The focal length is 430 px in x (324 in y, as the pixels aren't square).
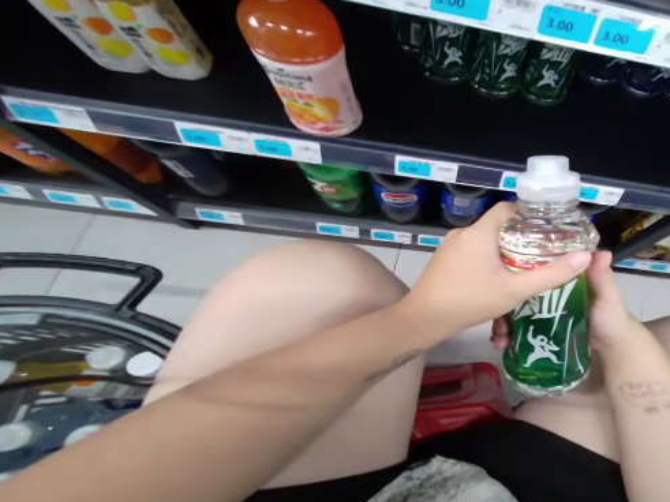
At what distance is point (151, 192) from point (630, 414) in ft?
2.997

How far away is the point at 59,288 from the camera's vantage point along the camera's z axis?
1.160 m

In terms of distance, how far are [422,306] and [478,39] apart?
1.512 ft

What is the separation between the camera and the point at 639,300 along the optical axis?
33.28 inches

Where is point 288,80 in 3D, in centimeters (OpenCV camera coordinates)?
(-3.8, -21.9, 48.3)

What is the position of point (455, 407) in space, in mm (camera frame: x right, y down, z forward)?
(131, 242, 496)

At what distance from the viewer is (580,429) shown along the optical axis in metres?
0.324

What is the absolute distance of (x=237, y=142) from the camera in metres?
0.627

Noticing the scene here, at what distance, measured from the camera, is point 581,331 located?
0.910ft

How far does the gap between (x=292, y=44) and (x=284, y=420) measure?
40.7 centimetres

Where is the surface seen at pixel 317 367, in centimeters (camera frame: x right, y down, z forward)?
(-0.7, 8.6, 26.9)

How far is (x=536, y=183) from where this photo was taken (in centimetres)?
23.7

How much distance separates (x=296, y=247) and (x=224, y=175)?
0.603 m

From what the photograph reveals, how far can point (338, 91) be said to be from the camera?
0.507 meters

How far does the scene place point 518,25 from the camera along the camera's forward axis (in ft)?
0.946

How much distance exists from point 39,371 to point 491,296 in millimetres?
791

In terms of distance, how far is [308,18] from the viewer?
42.6 cm

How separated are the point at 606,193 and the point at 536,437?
1.343 ft
